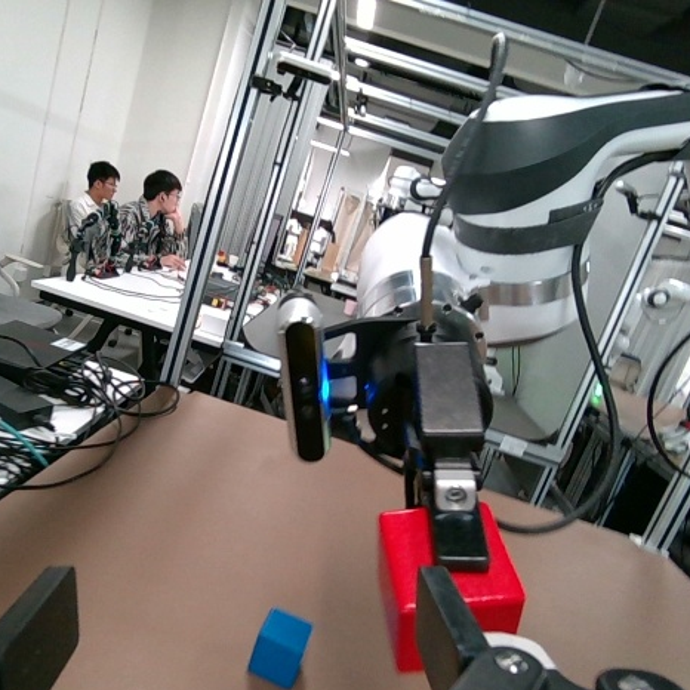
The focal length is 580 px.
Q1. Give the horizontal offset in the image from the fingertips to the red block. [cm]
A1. Best guess: 11.6 centimetres to the right.

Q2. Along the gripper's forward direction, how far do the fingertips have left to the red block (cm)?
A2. 11.7 centimetres in the pointing direction.

